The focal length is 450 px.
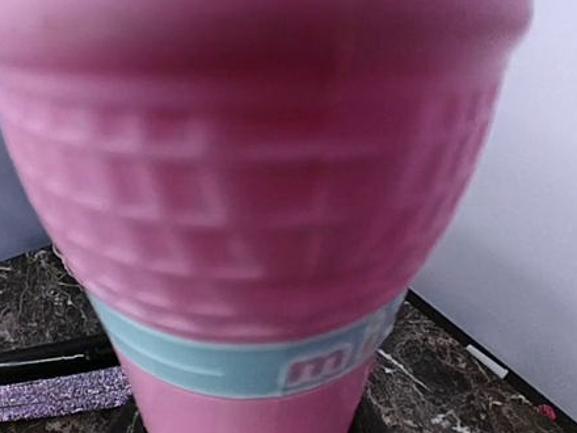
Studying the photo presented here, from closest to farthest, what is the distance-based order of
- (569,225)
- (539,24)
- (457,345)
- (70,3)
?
1. (70,3)
2. (539,24)
3. (569,225)
4. (457,345)

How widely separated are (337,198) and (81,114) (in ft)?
0.070

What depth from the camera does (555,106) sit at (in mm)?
354

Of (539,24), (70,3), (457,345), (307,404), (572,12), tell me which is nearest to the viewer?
(70,3)

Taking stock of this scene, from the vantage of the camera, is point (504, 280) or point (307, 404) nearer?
point (307, 404)

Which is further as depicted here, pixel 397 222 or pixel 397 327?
pixel 397 327

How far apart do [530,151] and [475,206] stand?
94 mm

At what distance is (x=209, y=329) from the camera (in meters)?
0.041

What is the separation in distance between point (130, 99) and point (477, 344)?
566 mm

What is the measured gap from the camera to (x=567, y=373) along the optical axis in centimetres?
41.3

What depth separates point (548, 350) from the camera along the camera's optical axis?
16.91 inches

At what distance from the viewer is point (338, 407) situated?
2.17 inches

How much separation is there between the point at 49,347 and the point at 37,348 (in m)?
0.014

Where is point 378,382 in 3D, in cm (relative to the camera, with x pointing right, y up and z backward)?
(9.6, -17.4, -44.8)

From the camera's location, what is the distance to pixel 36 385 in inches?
14.32

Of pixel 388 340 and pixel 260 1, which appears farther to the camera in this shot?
pixel 388 340

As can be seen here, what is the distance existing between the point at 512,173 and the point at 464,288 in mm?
157

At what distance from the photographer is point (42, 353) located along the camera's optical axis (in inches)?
15.67

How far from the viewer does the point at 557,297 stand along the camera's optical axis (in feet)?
1.332

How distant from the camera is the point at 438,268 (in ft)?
1.755

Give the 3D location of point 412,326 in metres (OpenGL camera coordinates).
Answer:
(0.148, -0.130, -0.513)

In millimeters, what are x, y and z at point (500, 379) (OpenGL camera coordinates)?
(241, -185, -449)

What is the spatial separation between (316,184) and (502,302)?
505 millimetres
